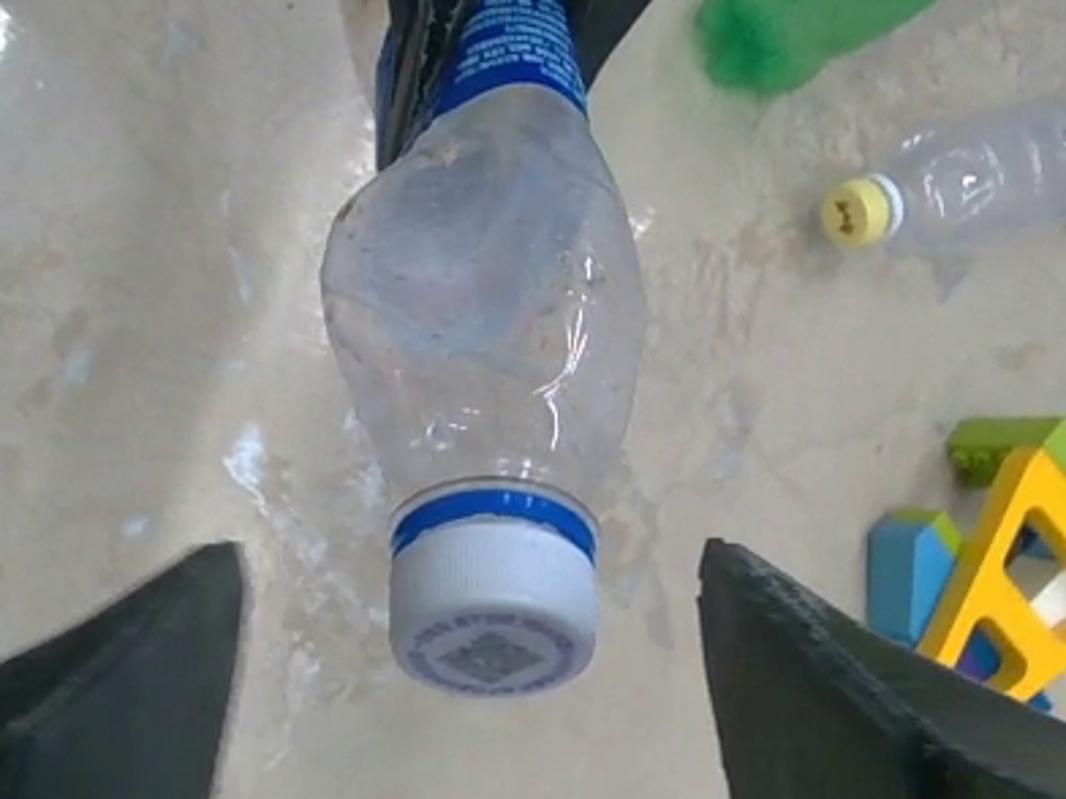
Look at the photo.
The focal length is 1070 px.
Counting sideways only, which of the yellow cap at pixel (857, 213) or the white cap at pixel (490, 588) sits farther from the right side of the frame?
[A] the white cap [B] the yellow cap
A
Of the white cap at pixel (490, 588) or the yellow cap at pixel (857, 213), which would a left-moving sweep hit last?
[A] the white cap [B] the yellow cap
A
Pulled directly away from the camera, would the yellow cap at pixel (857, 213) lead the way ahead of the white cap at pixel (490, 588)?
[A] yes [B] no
A
